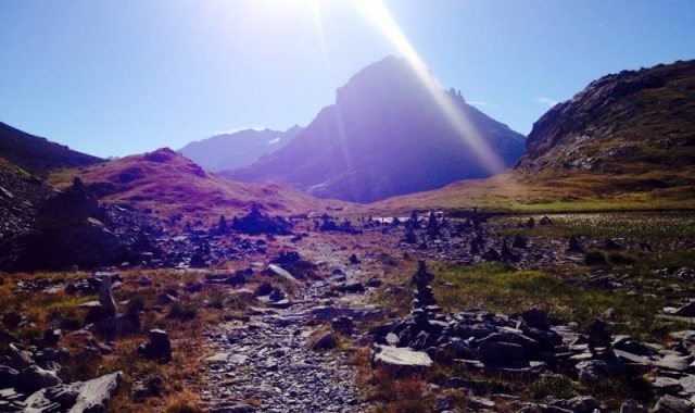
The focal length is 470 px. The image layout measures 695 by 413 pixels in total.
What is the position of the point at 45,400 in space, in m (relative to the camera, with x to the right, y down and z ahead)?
(-8.92, 5.72, 13.94)

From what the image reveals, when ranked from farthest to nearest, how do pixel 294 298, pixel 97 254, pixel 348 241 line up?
pixel 348 241, pixel 97 254, pixel 294 298

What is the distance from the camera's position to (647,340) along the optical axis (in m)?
18.0

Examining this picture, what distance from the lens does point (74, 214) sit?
156 feet

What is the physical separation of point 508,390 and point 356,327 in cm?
1065

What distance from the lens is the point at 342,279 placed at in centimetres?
4034

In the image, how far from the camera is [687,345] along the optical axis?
16391 mm

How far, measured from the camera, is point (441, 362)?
58.1 ft

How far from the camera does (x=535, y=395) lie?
14578 millimetres

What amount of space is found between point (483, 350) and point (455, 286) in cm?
1460

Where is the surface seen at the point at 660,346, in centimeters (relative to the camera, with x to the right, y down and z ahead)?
(1137, 506, 1714)

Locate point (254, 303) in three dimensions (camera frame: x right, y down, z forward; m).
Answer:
(-6.08, 6.37, 30.95)

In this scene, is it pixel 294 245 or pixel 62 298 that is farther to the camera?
pixel 294 245

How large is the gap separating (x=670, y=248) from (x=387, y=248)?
3140 cm

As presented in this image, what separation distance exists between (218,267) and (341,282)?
1238cm

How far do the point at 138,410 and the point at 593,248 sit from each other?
132ft

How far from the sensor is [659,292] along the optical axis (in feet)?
84.0

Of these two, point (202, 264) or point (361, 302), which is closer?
point (361, 302)

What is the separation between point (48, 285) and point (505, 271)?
1296 inches

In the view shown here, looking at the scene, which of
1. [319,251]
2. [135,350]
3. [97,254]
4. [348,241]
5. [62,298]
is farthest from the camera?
[348,241]

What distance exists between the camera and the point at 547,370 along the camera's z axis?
16.2 metres

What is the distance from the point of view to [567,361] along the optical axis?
16594 mm

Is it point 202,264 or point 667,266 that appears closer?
point 667,266
